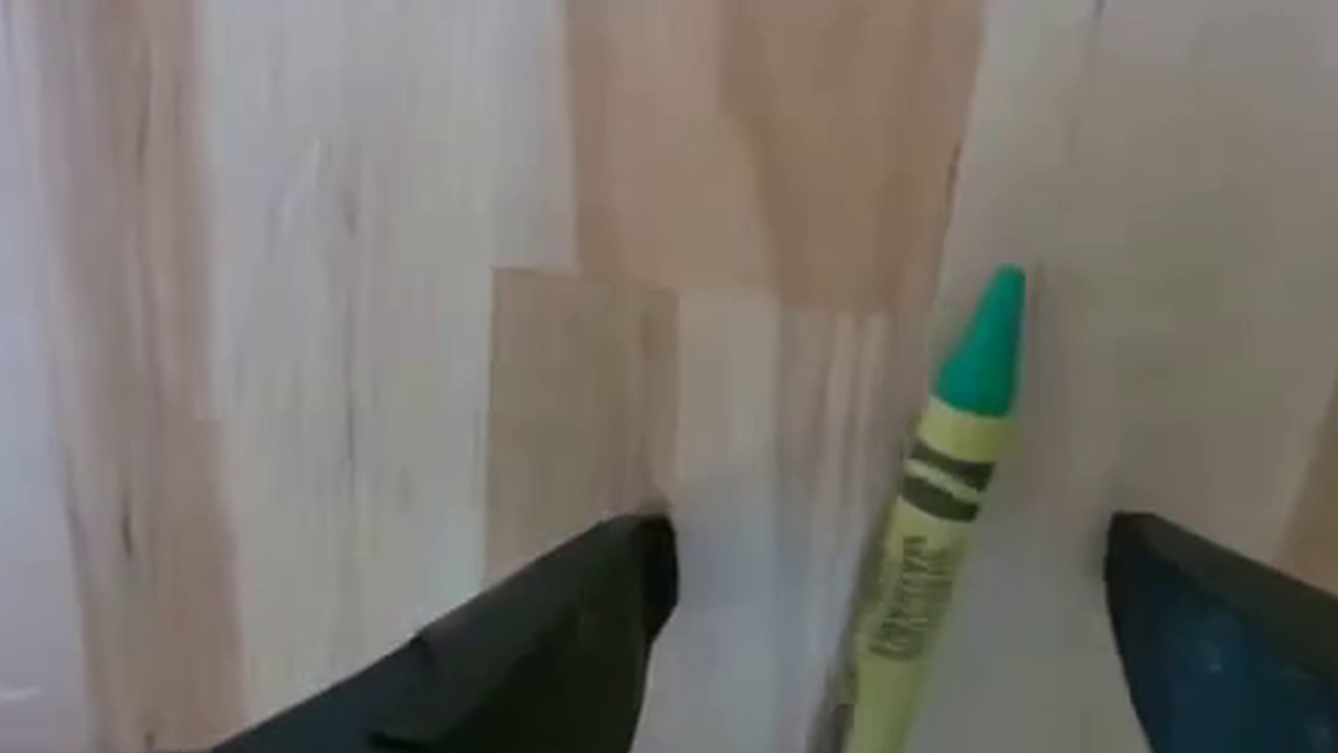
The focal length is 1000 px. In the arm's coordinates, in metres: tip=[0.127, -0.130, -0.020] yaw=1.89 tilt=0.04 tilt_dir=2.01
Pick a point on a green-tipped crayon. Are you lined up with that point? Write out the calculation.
Green-tipped crayon: pixel (910, 586)
Where the gripper would land: (881, 556)
Offset right in the picture ≈ 0.002 m
Offset up in the picture ≈ 0.002 m
Picture right, in the arm's axes = (cos(yaw), sin(yaw)) = (cos(1.89), sin(1.89)) = (-0.314, 0.949)
Picture up, in the arm's axes = (-sin(yaw), cos(yaw)) = (-0.949, -0.314)
Move = offset right × picture right + offset up × picture up = 0.002 × (-0.314, 0.949) + 0.002 × (-0.949, -0.314) = (-0.003, 0.001) m
New position = tip + move = (0.127, -0.130) + (-0.003, 0.001) = (0.124, -0.129) m
Length of the move = √((-0.003)² + 0.001²) = 0.003 m
Lined up (within 0.02 m)? 0.003 < 0.02, so yes
